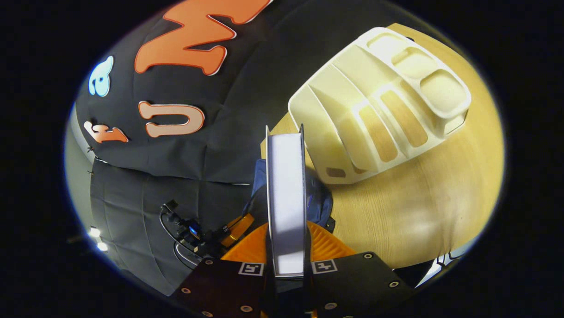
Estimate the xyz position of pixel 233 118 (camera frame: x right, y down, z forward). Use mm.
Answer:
(-217, -207, 626)

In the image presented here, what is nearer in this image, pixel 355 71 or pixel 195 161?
pixel 355 71

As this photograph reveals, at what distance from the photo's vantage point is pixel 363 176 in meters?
0.339

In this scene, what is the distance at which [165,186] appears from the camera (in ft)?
2.380

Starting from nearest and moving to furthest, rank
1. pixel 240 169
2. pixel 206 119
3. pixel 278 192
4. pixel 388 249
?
pixel 278 192 < pixel 388 249 < pixel 206 119 < pixel 240 169

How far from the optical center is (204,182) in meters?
0.886

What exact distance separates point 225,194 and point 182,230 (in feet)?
2.555

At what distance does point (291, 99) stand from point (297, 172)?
280mm

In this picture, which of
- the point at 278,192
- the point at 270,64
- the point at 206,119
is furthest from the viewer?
the point at 206,119

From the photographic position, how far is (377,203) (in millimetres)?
295

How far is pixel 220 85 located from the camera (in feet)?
1.354

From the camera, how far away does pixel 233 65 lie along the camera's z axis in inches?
13.71

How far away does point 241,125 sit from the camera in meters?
0.678

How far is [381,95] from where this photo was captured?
294 mm

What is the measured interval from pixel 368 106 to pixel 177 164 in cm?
95.3

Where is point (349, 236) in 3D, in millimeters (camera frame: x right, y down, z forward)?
(192, 249, 341)

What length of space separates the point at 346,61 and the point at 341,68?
25 mm

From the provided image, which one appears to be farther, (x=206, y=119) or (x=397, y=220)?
(x=206, y=119)

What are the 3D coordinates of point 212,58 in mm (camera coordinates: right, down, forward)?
(-197, -321, 293)

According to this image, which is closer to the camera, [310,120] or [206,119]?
[310,120]

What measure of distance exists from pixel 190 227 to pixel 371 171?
0.448 metres

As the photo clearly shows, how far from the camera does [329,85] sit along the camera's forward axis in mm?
292
